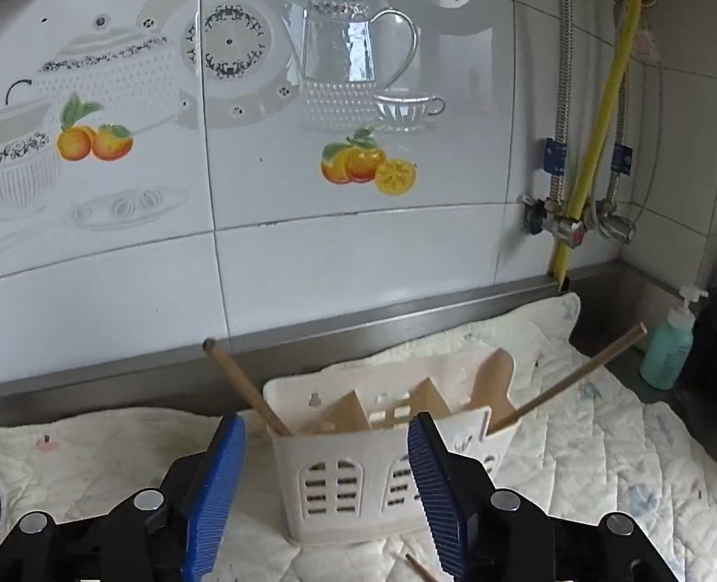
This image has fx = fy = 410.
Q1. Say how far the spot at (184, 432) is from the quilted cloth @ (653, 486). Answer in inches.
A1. Approximately 20.0 in

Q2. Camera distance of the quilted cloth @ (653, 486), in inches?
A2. Approximately 12.7 in

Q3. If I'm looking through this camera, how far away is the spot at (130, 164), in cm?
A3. Approximately 28.0 cm

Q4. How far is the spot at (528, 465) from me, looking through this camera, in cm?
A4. Approximately 37.2 cm

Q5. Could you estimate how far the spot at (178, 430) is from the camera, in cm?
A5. Approximately 35.0 cm

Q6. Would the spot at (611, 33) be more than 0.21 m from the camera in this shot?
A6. Yes

